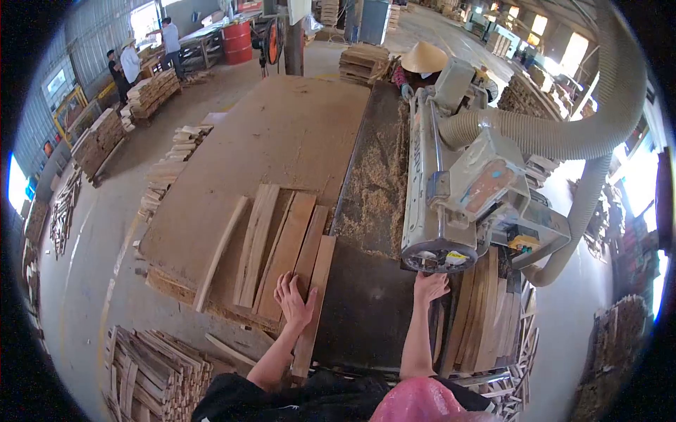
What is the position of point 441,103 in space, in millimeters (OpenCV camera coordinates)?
(462, -463, 861)

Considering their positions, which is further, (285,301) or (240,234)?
(240,234)

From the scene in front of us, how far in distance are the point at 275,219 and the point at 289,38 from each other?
1489mm

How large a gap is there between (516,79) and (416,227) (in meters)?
2.152

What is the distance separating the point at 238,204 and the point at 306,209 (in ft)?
0.898

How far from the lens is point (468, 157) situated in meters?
0.487

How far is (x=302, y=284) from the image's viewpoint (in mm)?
627

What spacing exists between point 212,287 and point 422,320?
67.6cm

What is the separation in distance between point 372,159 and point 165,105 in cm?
300.2

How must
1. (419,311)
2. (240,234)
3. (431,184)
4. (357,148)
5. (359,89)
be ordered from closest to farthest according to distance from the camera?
(419,311), (431,184), (240,234), (357,148), (359,89)

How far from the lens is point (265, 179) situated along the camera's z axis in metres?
0.859

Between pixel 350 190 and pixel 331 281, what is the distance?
14.09 inches

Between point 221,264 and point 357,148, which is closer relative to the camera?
point 221,264

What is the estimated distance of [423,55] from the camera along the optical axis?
119.0cm

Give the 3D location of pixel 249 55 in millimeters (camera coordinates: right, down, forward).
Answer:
(-1669, -2614, 2925)

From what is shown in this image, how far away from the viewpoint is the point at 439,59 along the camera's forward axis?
1.182m

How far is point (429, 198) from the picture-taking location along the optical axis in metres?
0.596

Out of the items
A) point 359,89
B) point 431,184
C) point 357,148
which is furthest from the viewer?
point 359,89

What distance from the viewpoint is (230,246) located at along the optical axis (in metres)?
0.681

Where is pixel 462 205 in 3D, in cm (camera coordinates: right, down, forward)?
(34.0, 0.9, 54.8)

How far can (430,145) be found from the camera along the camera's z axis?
74.6 centimetres

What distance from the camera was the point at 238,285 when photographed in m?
0.613

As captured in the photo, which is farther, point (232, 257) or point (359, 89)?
point (359, 89)
